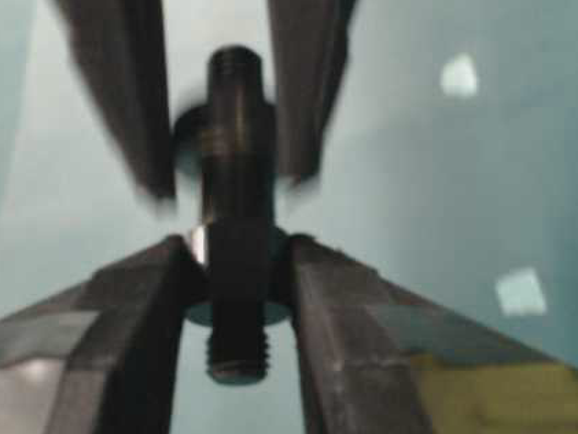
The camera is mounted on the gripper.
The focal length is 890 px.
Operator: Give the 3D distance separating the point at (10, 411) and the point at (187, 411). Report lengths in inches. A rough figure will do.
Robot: 7 inches
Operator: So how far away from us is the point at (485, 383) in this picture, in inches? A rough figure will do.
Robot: 4 inches
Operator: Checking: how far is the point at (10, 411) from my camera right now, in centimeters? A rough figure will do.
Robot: 8 centimeters
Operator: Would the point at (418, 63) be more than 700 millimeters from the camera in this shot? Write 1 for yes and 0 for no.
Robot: 0
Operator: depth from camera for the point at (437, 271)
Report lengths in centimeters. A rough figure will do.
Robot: 24 centimeters
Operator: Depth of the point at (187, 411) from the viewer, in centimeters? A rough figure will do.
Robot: 27 centimeters
